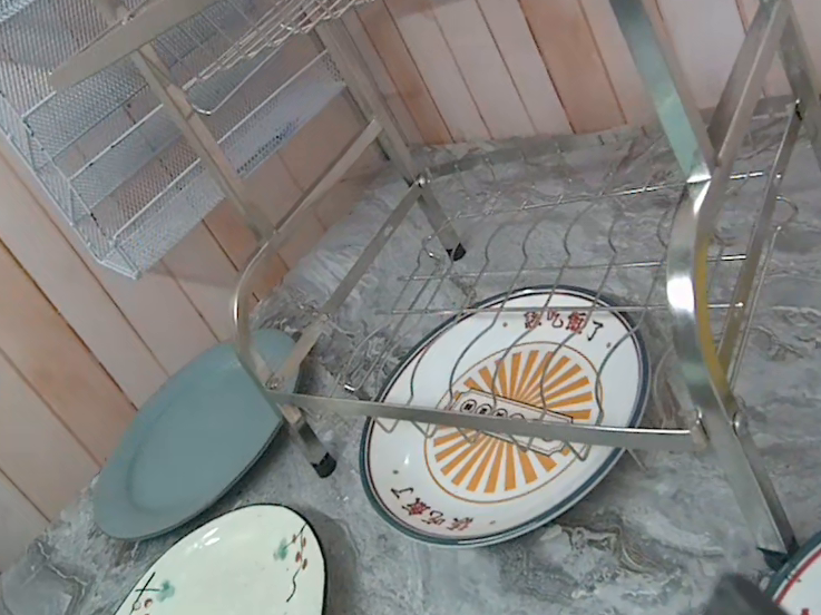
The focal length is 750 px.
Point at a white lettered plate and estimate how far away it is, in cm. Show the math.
Location: (538, 357)
Opposite edges: (375, 503), (634, 331)
Size in pixels = √((634 − 375)² + (503 − 331)²) = 311 px
True size ≈ 20.5 cm
Depth = focal length × true size / size in pixels = 750 × 20.5 / 311 = 49.4 cm
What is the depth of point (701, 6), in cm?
63.3
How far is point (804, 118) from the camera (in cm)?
45.8
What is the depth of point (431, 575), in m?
0.445
